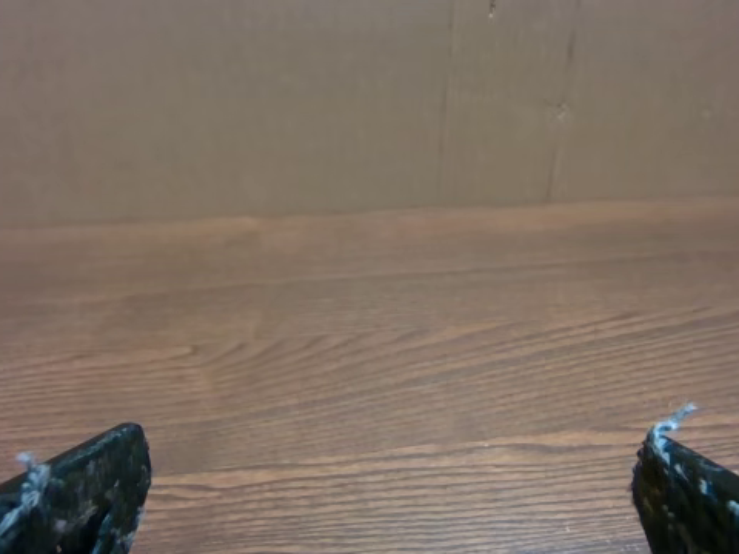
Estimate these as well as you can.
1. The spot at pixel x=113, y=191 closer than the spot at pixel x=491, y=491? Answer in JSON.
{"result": false}
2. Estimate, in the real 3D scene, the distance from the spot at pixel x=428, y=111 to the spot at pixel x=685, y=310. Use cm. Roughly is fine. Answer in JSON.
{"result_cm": 34}
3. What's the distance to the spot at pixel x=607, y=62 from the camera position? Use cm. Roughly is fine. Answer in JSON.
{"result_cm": 56}
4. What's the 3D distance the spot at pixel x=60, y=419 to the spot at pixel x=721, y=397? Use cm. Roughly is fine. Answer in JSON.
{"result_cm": 44}
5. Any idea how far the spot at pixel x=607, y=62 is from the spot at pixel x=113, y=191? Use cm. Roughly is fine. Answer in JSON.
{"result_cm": 59}
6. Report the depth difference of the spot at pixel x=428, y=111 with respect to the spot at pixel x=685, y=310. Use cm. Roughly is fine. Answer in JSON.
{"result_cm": 15}
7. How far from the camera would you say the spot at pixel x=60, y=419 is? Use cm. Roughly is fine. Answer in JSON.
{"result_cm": 34}
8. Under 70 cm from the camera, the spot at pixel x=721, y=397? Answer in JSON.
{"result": true}
